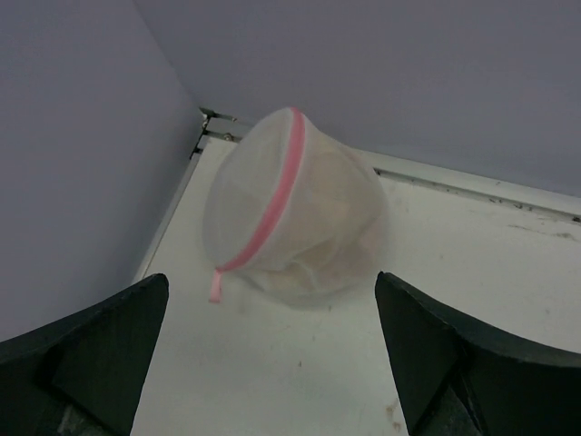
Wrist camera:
Is it the case that pixel (34,325) is closer to the camera than pixel (501,40)? (Y/N)
N.
Tell me the distance between the camera and pixel (301,221). A rough figure will do.
The distance between the lens and pixel (301,221) is 263 millimeters.
Looking at this photo, would you say pixel (201,232) is nearer to the camera than the laundry bag at pixel (294,213)? (Y/N)
N.
Work out how far the pink zip at pixel (272,204) is from the camera's viewpoint. A rough figure will do.
The depth of the pink zip at pixel (272,204) is 258 millimeters.
200 millimeters: is pixel (342,214) farther than that from the camera? (Y/N)
Y.
In this picture, how far from the camera is pixel (171,258)? A rough figure will do.
Looking through the camera, pixel (171,258) is about 412 millimeters away.
